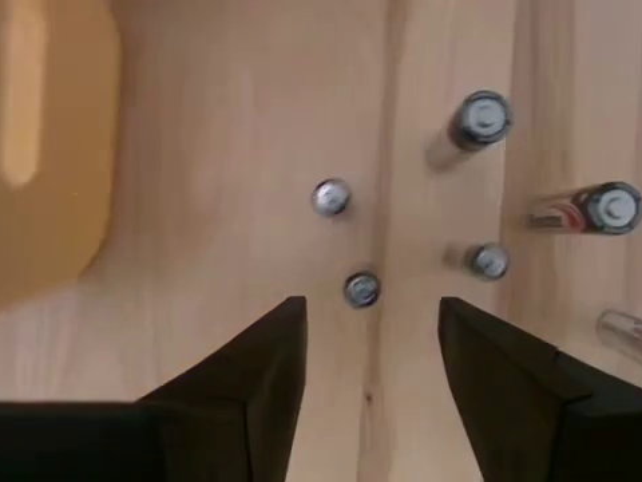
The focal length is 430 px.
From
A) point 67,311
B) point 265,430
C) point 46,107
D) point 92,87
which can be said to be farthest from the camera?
point 67,311

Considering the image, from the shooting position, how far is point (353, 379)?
0.163 metres

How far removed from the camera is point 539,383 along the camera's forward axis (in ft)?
0.205

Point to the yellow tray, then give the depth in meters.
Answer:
(27,174), 0.123 meters

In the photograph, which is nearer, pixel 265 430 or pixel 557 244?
pixel 265 430

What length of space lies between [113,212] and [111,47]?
6.1 cm

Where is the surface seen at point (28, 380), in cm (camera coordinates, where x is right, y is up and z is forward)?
(-11.6, -5.6, 17.4)

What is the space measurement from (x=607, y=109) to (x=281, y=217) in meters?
0.127

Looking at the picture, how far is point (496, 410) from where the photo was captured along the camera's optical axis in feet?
0.248

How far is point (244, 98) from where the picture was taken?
0.166 metres

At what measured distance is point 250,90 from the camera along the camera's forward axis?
166mm

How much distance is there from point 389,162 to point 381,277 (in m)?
0.043

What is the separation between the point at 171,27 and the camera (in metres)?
0.168

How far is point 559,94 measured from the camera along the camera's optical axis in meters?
0.156

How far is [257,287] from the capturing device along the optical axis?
0.166 m

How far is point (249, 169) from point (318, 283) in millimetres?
51

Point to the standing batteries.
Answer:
(361, 289)

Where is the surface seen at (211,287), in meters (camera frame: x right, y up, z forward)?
(-0.042, -0.018, 0.168)
